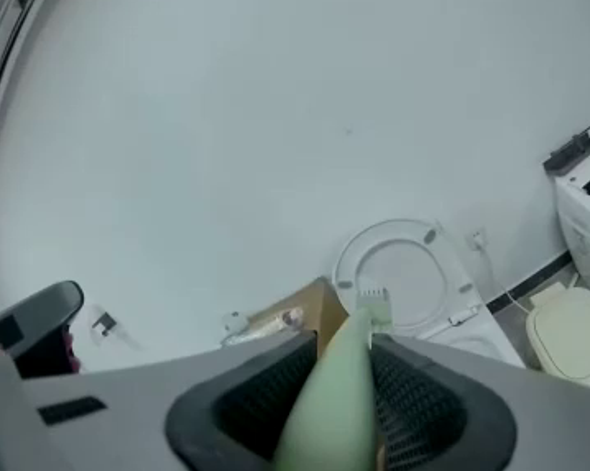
<question>Compute the depth of point (x=313, y=38) in camera coordinates.
[a] 0.62 m [b] 0.97 m [c] 1.52 m [d] 2.37 m</question>
<answer>a</answer>
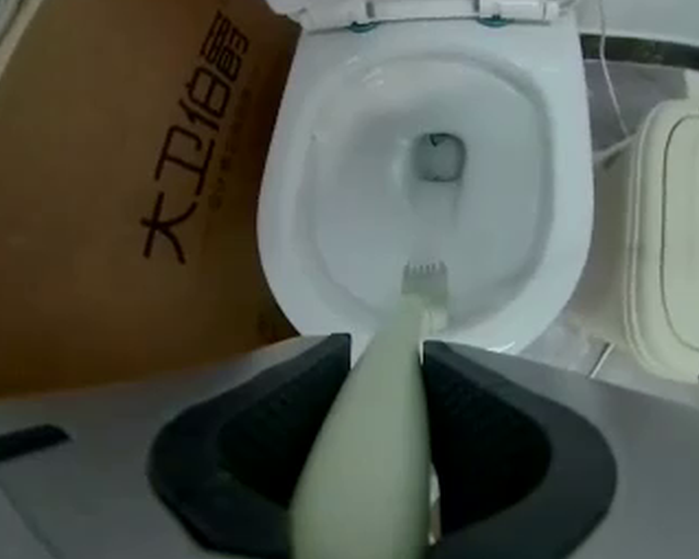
<question>Compute the depth of point (x=310, y=90) in camera coordinates.
[a] 0.66 m [b] 0.20 m [c] 0.36 m [d] 1.22 m</question>
<answer>c</answer>
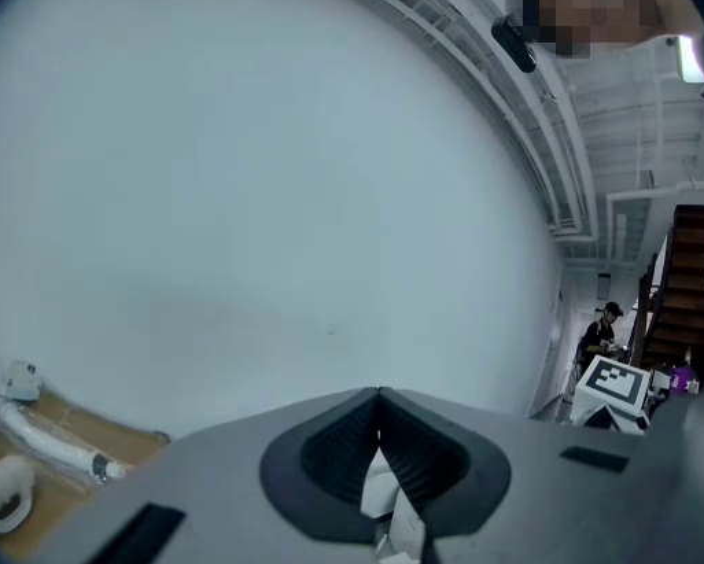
<question>Compute the depth of point (x=334, y=372) in camera coordinates.
[a] 0.30 m [b] 0.59 m [c] 1.13 m [d] 2.17 m</question>
<answer>b</answer>
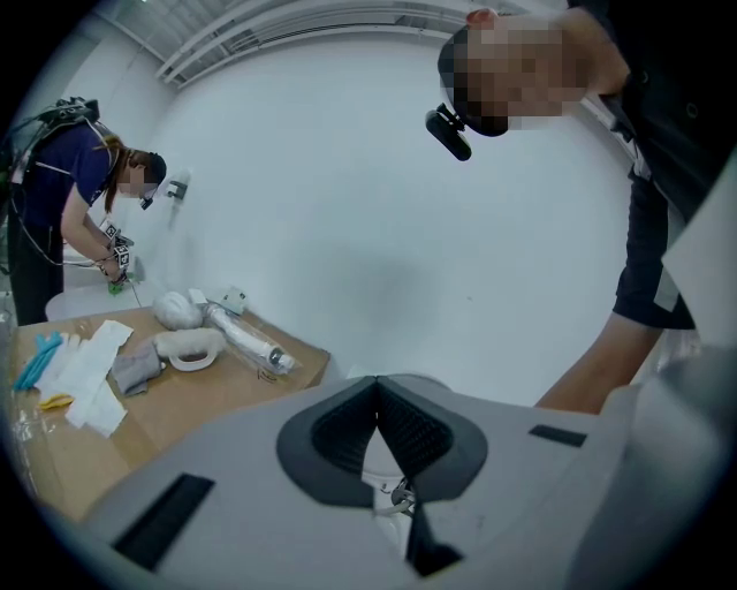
<question>Compute the depth of point (x=397, y=153) in camera coordinates.
[a] 0.55 m [b] 0.37 m [c] 0.26 m</question>
<answer>a</answer>
